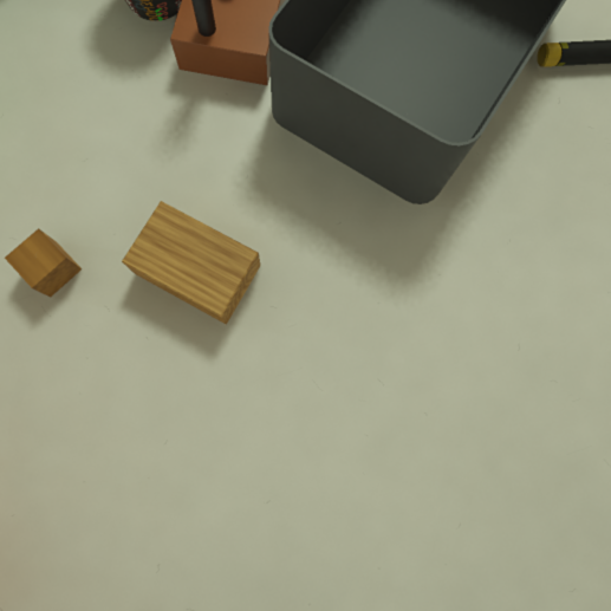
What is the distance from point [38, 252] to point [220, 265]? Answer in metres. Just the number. 0.101
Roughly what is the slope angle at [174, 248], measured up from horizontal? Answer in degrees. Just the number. 0
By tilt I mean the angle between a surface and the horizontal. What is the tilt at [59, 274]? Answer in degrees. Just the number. 90
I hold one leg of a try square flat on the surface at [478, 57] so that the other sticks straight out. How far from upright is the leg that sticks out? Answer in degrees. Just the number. 0
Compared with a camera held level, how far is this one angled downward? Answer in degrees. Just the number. 79
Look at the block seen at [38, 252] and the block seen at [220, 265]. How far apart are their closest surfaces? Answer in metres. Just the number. 0.032
